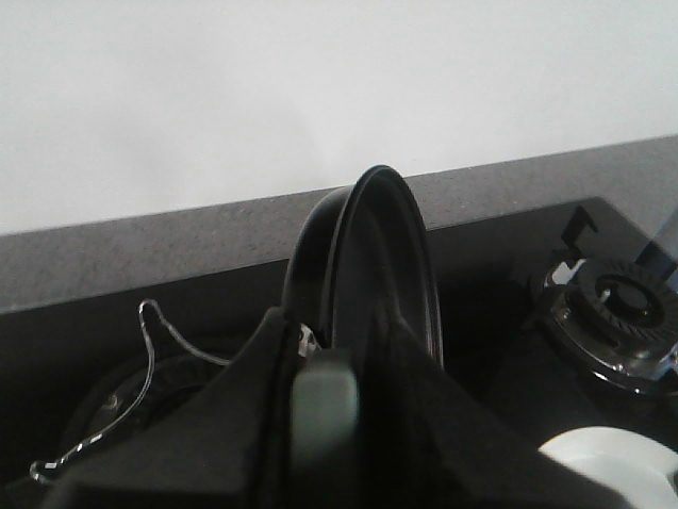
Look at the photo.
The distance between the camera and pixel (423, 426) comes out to 7.7 cm.
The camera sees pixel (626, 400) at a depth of 48.4 cm.
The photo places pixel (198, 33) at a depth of 43.8 cm.
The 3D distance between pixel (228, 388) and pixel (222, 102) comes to 45.0 cm.
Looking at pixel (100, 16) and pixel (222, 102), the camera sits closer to pixel (100, 16).
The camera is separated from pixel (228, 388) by 8.5 cm.
